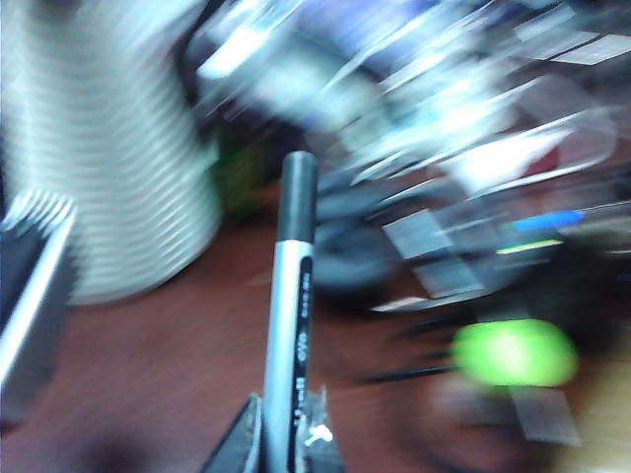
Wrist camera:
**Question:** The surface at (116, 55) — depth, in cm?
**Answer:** Its depth is about 31.2 centimeters.

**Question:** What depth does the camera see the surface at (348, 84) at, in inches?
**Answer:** Approximately 21.0 inches.

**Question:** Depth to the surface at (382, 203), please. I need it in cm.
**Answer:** Roughly 43.9 centimeters from the viewpoint.

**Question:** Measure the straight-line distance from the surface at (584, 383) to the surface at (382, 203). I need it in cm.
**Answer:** About 22.3 centimeters, straight-line.

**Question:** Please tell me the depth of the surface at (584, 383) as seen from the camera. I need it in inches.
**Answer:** It's about 13.5 inches away.

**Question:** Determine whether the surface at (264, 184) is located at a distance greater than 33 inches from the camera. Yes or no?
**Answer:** no

